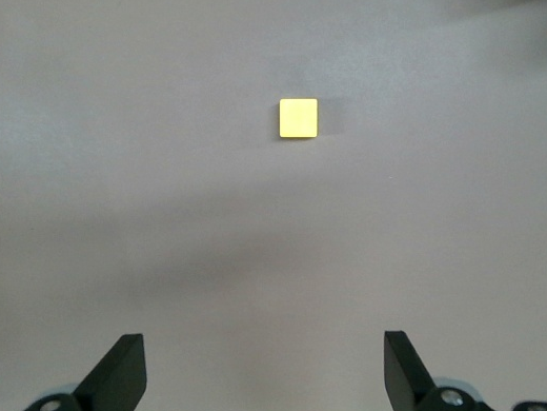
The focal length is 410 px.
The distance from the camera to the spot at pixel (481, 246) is 0.593 m.
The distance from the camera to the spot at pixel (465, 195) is 0.581 m.
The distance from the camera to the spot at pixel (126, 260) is 0.632 m.
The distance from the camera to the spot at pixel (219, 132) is 0.587 m.
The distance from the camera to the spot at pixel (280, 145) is 0.585 m.
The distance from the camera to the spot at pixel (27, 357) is 0.673 m.
